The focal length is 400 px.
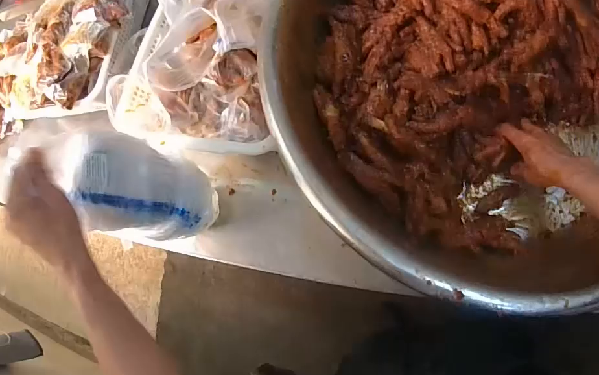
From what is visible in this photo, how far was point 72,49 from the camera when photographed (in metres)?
0.70

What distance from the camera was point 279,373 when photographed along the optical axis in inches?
49.37

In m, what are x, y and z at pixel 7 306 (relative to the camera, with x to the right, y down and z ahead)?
(-1.721, 0.718, 1.819)

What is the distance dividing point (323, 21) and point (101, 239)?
1699mm

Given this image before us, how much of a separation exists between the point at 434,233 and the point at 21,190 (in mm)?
506

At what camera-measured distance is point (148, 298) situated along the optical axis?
1632 mm

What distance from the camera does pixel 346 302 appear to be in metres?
1.39

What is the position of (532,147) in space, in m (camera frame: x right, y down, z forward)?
(0.314, -0.052, 0.469)

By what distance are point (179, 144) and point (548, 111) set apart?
2.011ft

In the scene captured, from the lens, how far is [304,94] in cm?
55.0

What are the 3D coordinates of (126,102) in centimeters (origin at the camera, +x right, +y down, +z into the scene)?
(-32.5, -16.0, 68.7)

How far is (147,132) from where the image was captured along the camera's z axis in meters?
0.63

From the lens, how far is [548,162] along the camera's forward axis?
0.44 m

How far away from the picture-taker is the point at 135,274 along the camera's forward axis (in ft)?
5.54

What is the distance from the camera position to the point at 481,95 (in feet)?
1.73

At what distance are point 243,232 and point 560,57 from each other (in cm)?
60.2
